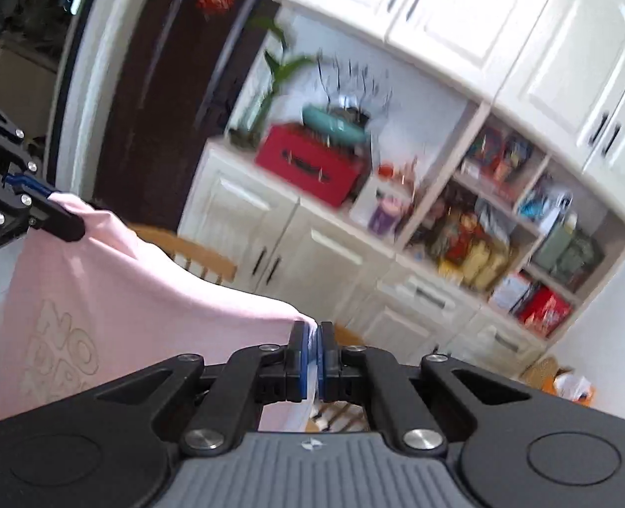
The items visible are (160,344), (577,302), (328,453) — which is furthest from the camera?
(577,302)

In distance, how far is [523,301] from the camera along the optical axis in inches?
54.17

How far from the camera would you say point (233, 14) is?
1539 mm

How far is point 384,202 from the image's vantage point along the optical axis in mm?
1354

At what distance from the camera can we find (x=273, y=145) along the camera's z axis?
4.452 ft

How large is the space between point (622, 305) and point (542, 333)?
0.41 m

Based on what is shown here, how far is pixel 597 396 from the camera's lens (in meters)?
0.95

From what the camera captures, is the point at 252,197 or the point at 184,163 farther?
the point at 184,163

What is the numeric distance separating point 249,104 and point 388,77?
0.59m

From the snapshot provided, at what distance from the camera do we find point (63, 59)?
60.46 inches

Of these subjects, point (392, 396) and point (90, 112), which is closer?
point (392, 396)

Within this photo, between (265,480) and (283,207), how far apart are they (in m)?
1.38

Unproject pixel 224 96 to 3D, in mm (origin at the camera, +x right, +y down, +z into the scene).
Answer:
(-449, -795, 1724)

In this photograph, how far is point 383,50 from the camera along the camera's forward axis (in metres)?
1.27

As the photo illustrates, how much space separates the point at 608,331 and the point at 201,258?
1482 mm

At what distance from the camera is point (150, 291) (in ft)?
0.52

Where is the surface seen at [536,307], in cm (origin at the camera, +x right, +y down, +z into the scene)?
(94.2, 22.8, 134.6)

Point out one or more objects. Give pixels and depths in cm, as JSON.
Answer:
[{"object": "pink T-shirt", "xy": [118, 297], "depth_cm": 17.0}, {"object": "dark door", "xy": [168, 84], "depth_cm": 177.5}]
